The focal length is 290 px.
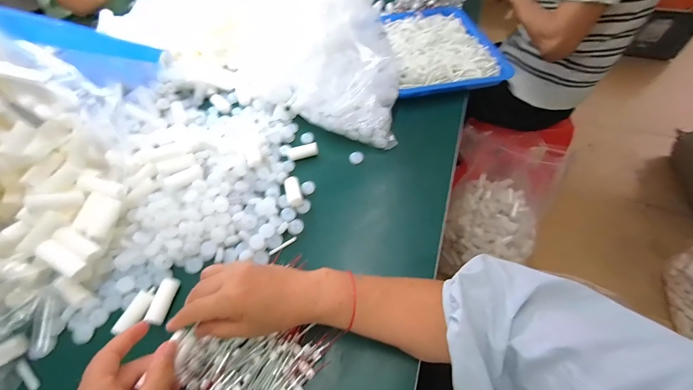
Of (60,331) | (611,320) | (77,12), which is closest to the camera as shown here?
(611,320)

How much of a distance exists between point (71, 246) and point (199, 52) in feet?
1.456

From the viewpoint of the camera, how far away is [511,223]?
2.949ft

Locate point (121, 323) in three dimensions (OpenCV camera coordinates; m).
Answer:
(-0.259, 0.147, 0.339)

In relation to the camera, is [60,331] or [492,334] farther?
[60,331]

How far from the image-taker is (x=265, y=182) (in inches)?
18.16

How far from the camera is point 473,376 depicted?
0.263 m

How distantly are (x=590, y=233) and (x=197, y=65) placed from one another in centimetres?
155.2

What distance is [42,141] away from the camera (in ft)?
1.225

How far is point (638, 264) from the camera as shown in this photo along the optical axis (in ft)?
3.755

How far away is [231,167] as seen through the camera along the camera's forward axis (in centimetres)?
46.4

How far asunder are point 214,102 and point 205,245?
330 mm

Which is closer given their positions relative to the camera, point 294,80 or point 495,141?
point 294,80

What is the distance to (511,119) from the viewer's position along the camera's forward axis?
34.35 inches

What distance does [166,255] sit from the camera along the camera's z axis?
1.291 ft

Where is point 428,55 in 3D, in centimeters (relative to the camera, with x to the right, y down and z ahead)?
(17.0, -29.1, 61.3)

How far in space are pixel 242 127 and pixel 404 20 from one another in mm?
502

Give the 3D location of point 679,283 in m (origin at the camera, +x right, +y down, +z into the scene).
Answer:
(1.077, 0.285, 0.952)

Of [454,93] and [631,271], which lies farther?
[631,271]

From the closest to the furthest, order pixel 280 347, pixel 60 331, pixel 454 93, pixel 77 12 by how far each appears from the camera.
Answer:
pixel 280 347 < pixel 60 331 < pixel 454 93 < pixel 77 12

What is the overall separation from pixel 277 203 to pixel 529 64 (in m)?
0.765

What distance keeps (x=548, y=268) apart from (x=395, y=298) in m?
1.284

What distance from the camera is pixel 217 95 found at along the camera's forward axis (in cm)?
60.1
